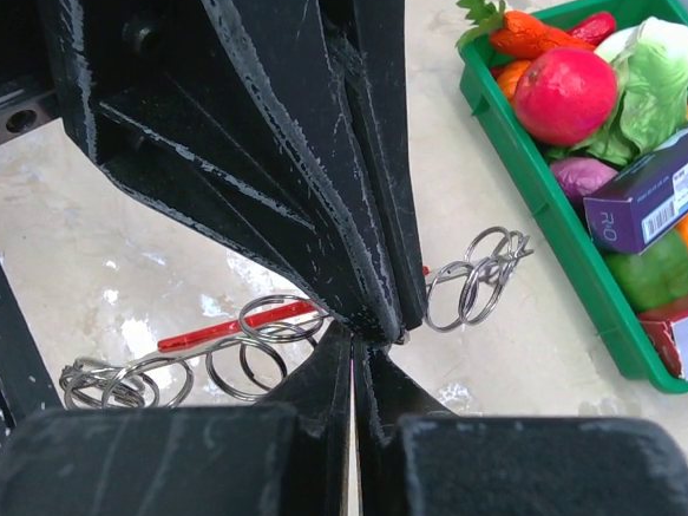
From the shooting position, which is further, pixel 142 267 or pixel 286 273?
pixel 142 267

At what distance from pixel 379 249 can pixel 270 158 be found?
0.092ft

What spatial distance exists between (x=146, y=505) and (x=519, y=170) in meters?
0.46

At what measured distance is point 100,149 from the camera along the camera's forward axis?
0.329ft

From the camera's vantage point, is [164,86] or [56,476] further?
[164,86]

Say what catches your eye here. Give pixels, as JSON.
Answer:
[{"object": "thin red tag", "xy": [223, 330]}]

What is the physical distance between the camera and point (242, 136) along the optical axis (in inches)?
3.57

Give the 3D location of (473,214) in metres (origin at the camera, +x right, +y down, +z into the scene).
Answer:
(0.128, -0.043, 0.454)

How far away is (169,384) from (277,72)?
0.38m

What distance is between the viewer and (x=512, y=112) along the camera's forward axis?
420 mm

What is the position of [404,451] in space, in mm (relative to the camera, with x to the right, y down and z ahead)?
(4, 14, 33)

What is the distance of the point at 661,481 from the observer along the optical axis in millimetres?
30

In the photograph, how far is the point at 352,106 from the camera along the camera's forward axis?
8.3 cm

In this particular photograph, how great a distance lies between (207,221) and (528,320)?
1.235 feet

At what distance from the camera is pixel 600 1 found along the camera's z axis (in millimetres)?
474

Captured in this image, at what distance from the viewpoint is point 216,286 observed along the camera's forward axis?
420 mm

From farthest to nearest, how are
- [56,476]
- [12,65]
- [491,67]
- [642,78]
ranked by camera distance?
[491,67] → [642,78] → [12,65] → [56,476]

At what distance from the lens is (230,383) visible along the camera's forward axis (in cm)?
39.1
